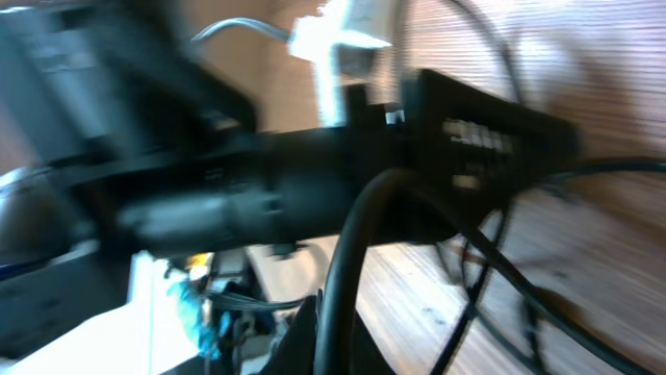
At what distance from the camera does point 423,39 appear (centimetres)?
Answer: Point 423,39 lies at roughly 27.9 cm from the camera.
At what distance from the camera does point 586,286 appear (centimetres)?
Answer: Point 586,286 lies at roughly 16.7 cm from the camera.
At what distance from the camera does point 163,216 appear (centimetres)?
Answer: Point 163,216 lies at roughly 13.6 cm from the camera.
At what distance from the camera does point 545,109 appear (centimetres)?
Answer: Point 545,109 lies at roughly 18.7 cm from the camera.
